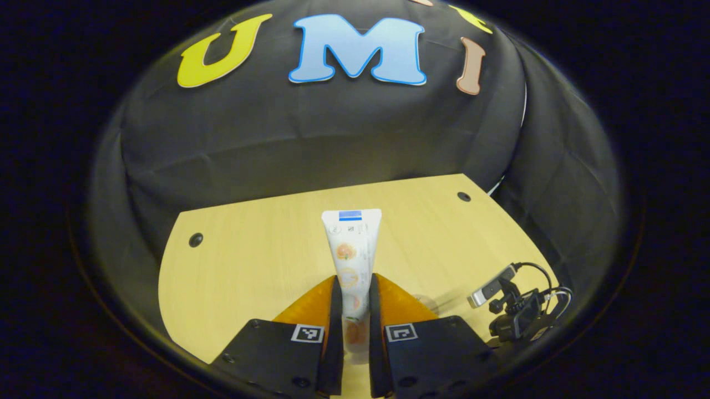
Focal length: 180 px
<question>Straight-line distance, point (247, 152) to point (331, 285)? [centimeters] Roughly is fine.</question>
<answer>54</answer>
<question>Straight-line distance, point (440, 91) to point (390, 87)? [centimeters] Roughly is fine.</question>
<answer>21</answer>
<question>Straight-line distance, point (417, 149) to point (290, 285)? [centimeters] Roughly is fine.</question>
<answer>64</answer>
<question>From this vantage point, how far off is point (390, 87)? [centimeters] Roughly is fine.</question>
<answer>44</answer>
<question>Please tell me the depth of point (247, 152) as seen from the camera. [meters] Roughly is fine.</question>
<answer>0.46</answer>
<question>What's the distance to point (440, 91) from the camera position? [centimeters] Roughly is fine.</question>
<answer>47</answer>
